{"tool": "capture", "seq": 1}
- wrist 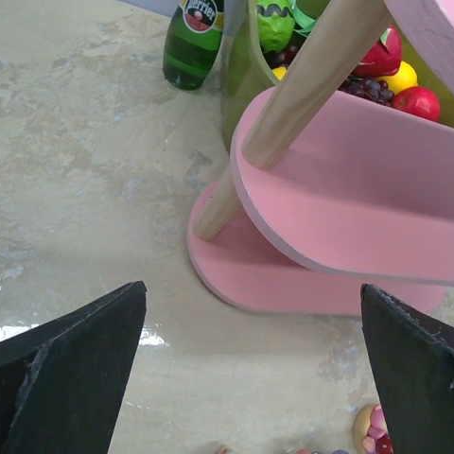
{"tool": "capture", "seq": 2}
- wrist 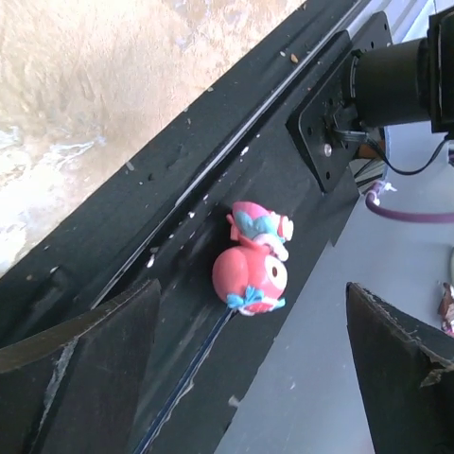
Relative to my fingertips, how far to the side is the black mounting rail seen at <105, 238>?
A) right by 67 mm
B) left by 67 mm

B

